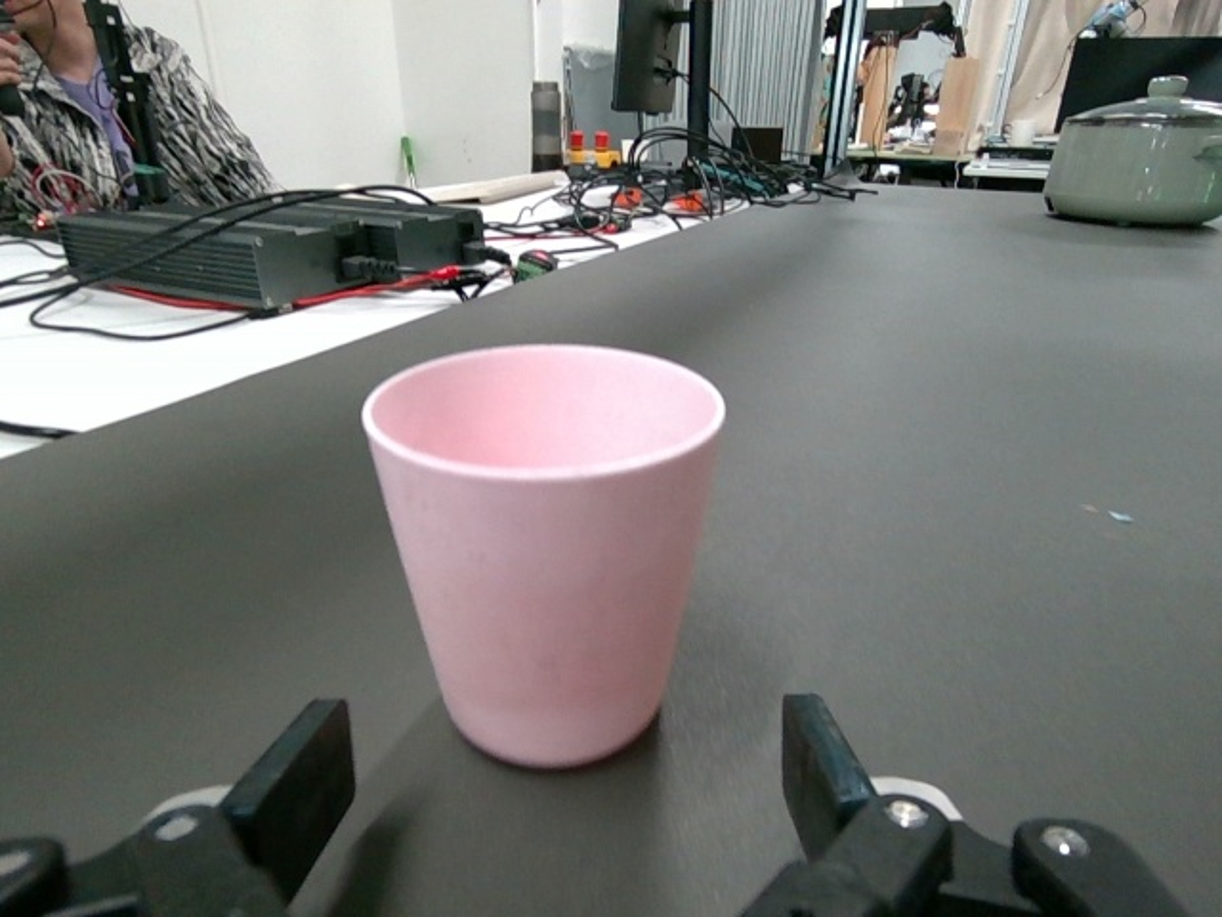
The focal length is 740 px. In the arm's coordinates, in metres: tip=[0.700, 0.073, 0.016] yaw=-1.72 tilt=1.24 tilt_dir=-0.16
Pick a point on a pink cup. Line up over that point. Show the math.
Pink cup: at (541, 568)
Going straight down, the gripper lands at: (570, 746)
Gap right in the picture ≈ -0.003 m
Gap up in the picture ≈ -0.009 m, ignoring height (the point only appears above the landing spot because of the viewpoint)
Picture right, in the arm's axes = (cos(yaw), sin(yaw)) = (cos(-1.72), sin(-1.72)) = (-0.149, -0.989)
Picture up, in the arm's axes = (-sin(yaw), cos(yaw)) = (0.989, -0.149)
Move = gap right * picture right + gap up * picture up = -0.003 * (-0.149, -0.989) + (-0.009) * (0.989, -0.149) = (-0.008, 0.004) m
New position = tip + move = (0.700, 0.073) + (-0.008, 0.004) = (0.692, 0.077) m
Distance to move = sqrt((-0.008)^2 + 0.004^2) = 0.009 m
Lined up already (within 0.02 m)? 0.009 < 0.02, so yes
